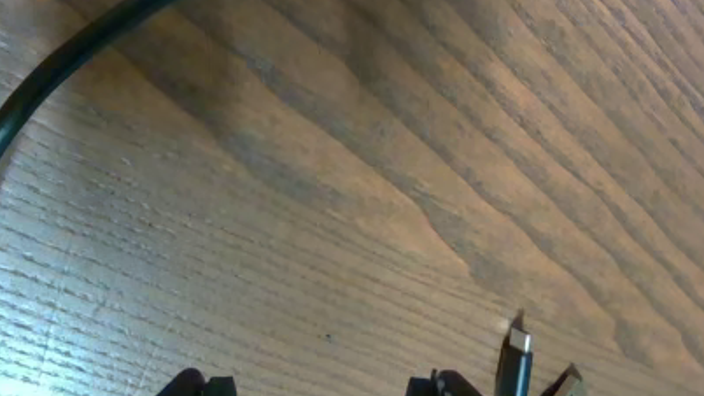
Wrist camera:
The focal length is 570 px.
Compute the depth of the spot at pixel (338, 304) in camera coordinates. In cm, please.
17 cm
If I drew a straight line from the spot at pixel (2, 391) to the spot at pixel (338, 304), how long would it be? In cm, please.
9 cm
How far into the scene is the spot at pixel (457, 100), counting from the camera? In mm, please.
166 mm
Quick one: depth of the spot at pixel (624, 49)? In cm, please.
19 cm
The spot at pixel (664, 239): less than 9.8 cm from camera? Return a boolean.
False
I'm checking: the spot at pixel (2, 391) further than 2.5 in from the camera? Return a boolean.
True
